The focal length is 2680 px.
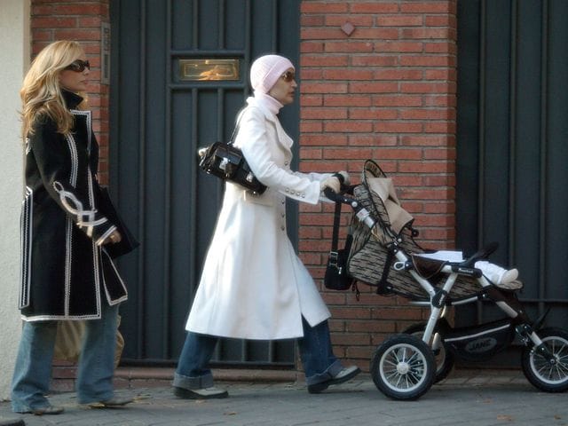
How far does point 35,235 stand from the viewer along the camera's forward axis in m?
13.7

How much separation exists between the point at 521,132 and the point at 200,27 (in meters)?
2.15

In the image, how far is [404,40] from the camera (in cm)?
1627

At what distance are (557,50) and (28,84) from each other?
414 centimetres

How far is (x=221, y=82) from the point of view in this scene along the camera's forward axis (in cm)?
1708

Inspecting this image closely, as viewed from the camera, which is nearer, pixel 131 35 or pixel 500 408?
pixel 500 408

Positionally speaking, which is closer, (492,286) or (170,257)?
(492,286)

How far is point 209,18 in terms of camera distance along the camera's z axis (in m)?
17.0

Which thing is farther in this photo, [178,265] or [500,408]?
[178,265]

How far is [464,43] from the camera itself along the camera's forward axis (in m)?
16.8

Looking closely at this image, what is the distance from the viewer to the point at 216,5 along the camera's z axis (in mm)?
17015

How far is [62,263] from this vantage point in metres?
13.7

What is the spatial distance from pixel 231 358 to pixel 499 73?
8.26ft

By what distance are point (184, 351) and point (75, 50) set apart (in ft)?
7.20

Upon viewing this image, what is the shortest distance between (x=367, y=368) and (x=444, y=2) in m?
2.29

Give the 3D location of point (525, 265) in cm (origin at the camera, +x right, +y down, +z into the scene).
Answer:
(151, 33, 1672)

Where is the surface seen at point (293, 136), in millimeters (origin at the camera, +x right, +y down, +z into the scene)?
(59, -485, 16922)

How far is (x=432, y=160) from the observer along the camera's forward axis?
53.3 ft

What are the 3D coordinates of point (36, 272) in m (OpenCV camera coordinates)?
(-1.26, 0.30, 13.66)

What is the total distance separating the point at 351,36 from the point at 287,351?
2124mm

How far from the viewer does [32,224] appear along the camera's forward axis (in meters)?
13.7
